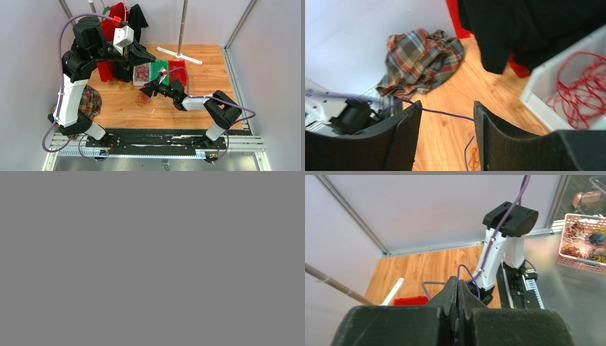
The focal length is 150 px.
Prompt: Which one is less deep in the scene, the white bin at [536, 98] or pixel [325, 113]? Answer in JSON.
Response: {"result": "white bin at [536, 98]"}

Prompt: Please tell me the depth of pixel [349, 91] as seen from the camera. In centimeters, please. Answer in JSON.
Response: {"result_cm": 67.4}

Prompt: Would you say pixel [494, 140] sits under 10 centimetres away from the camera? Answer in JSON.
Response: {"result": true}

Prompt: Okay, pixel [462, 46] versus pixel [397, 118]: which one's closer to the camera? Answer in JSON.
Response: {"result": "pixel [397, 118]"}

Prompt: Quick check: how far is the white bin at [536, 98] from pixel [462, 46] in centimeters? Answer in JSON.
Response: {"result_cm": 32.6}

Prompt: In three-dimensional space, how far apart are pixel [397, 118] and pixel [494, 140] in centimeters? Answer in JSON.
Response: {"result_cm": 6.0}

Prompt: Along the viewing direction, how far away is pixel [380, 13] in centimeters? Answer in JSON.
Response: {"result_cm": 53.8}

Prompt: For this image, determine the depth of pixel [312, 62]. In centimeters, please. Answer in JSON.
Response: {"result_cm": 56.6}

